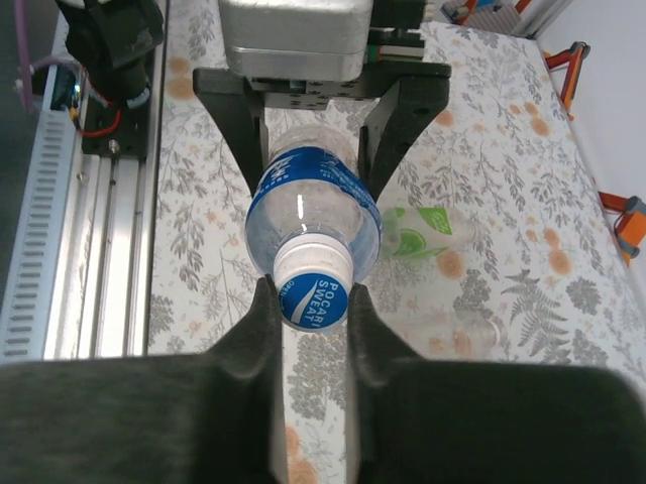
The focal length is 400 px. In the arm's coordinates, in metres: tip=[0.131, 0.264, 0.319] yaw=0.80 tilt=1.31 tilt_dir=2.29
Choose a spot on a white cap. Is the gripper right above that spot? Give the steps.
White cap: pixel (313, 264)
Spot straight below the gripper: (320, 291)
Error right in the image ≈ -0.008 m
Error up in the image ≈ 0.004 m
Image right, in the arm's axes = (cos(yaw), sin(yaw)) = (cos(0.80), sin(0.80)) = (0.697, 0.717)
Image up, in the arm's axes = (-sin(yaw), cos(yaw)) = (-0.717, 0.697)
Move = error right × image right + error up × image up = -0.008 × (0.697, 0.717) + 0.004 × (-0.717, 0.697) = (-0.008, -0.003) m
Goal = tip + move = (0.131, 0.264) + (-0.008, -0.003) = (0.123, 0.261) m
Length of the move = √((-0.008)² + (-0.003)²) = 0.009 m
Lined up (within 0.02 m)? 0.009 < 0.02, so yes
